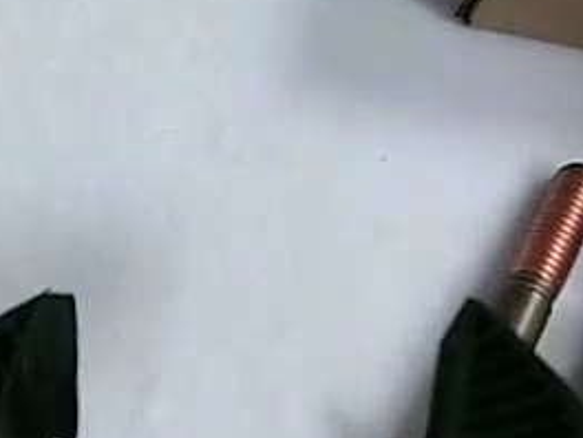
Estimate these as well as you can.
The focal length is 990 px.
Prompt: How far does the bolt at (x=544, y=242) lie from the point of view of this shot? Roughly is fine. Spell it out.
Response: Twenty centimetres

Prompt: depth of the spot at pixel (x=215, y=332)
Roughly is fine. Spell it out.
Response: Nineteen centimetres

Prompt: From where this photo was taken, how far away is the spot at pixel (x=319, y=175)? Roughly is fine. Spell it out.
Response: Twenty centimetres

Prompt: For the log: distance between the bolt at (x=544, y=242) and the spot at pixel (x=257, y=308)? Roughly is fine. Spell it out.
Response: Six centimetres

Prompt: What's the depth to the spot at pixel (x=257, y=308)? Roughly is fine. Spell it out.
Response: Nineteen centimetres

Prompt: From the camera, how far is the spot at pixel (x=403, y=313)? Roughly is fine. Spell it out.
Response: Twenty centimetres

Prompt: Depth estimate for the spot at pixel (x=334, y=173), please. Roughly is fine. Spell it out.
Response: Twenty centimetres

